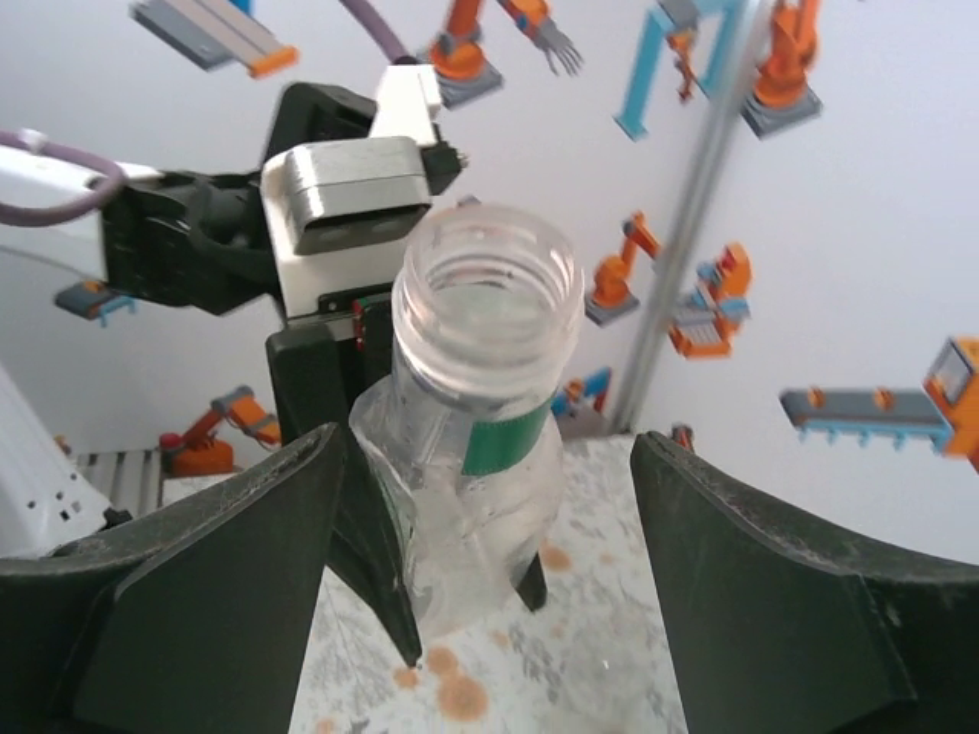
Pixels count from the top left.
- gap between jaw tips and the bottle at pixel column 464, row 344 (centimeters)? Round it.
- Something like 4 centimeters.
